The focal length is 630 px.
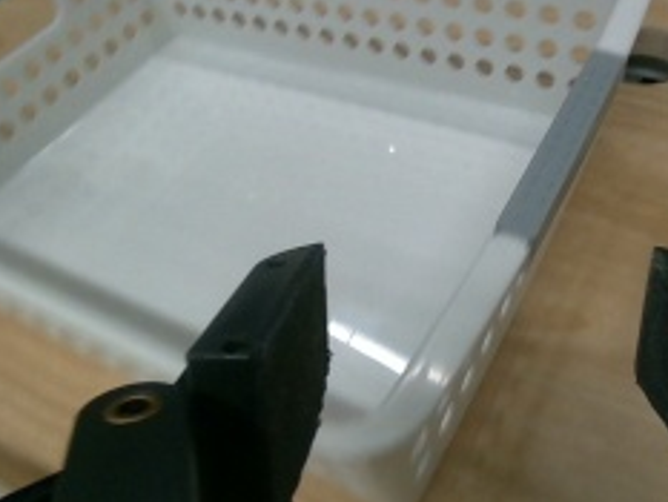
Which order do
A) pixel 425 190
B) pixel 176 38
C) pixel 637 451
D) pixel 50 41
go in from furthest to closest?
pixel 176 38, pixel 50 41, pixel 425 190, pixel 637 451

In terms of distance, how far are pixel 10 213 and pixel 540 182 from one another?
0.893 feet

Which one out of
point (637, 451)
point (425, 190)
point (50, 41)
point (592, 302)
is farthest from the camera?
point (50, 41)

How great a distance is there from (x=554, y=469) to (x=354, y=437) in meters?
0.095

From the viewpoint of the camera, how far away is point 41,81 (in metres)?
0.348

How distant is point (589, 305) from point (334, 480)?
0.111m

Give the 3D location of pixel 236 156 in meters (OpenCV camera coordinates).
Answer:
(-0.047, -0.047, 0.320)

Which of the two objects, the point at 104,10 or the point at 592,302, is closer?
the point at 592,302

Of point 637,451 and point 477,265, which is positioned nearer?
point 477,265

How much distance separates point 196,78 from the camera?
0.372 metres

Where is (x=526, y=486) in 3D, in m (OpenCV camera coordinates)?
(0.060, 0.074, 0.187)

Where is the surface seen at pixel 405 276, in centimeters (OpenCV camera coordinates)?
(3.0, 1.0, 25.0)

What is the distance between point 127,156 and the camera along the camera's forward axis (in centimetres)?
33.9

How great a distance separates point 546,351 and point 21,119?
0.942ft

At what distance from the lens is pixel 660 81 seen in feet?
0.957

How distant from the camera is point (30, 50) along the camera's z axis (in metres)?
0.340

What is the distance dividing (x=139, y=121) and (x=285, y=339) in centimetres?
30.6

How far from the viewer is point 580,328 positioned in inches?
8.51

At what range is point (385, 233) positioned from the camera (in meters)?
0.266

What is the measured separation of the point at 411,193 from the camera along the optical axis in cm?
27.8

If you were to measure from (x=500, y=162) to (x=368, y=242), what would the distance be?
72 millimetres

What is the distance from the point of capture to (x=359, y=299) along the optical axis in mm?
247
